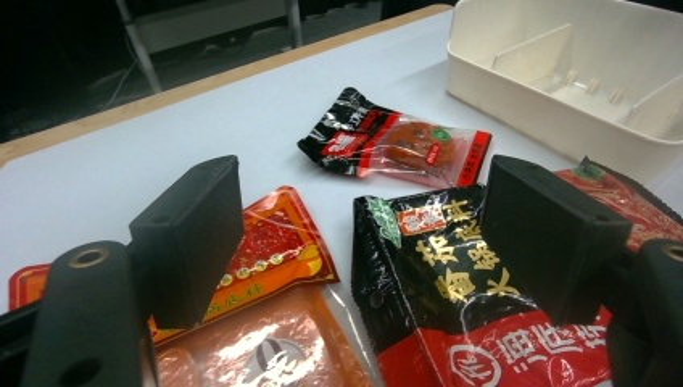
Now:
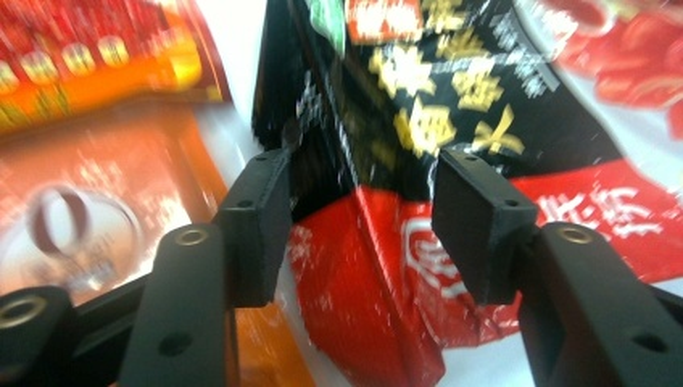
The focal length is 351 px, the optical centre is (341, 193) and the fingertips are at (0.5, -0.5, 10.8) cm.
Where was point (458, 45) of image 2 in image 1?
[468, 231]
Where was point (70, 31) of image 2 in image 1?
[255, 253]
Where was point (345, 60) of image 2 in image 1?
[401, 249]
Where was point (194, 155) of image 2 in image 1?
[323, 312]
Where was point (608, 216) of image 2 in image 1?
[581, 334]
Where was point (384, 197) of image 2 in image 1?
[434, 333]
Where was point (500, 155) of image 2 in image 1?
[505, 299]
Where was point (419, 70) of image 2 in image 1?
[446, 249]
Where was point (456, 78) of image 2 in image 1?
[470, 250]
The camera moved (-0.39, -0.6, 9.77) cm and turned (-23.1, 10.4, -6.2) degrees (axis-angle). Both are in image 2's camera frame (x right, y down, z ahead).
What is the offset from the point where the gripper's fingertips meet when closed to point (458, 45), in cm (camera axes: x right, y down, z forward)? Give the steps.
In image 1: (468, 231)
Lens distortion: small
With the camera's turn undone = (468, 231) rotated by (23.1, -10.4, 6.2) degrees = (405, 98)
Disparity in x = 405 - 458 = -53 px
Pixels from centre = 405 - 341 = 64 px
Depth = (focal length · move right - pixels from centre · move ahead) / disparity = (351 · (-0.39) - 64 · 9.77) / (-53) = (-136.89 - 625.28) / (-53) = -762.17 / (-53) = 14.4 cm
Right of the camera = (x - centre x) · depth / focal length = (458 - 341) · 14.4 / 351 = 4.8 cm
Down from the camera = (y - centre y) · depth / focal length = (45 - 193) · 14.4 / 351 = -6.1 cm
From the fingertips = (right, down, depth) - fingertips = (4.8, -6.1, 14.4) - (0.5, -0.5, 10.8) = (4.3, -5.6, 3.6) cm
Between the fingers? no
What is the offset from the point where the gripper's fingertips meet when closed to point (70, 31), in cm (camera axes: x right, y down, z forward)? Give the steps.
In image 1: (255, 253)
Lens distortion: small
With the camera's turn undone = (255, 253) rotated by (23.1, -10.4, 6.2) degrees = (182, 94)
Disparity in x = 182 - 70 = 112 px
Pixels from centre = 182 - 341 = -159 px
Depth = (focal length · move right - pixels from centre · move ahead) / disparity = (351 · (-0.39) - (-159) · 9.77) / 112 = (-136.89 - (-1553.43)) / 112 = 1416.54 / 112 = 12.6 cm
Right of the camera ≈ -9.9 cm
Down from the camera ≈ -5.9 cm
From the fingertips = (right, down, depth) - fingertips = (-9.9, -5.9, 12.6) - (0.5, -0.5, 10.8) = (-10.4, -5.4, 1.8) cm
Between the fingers? no
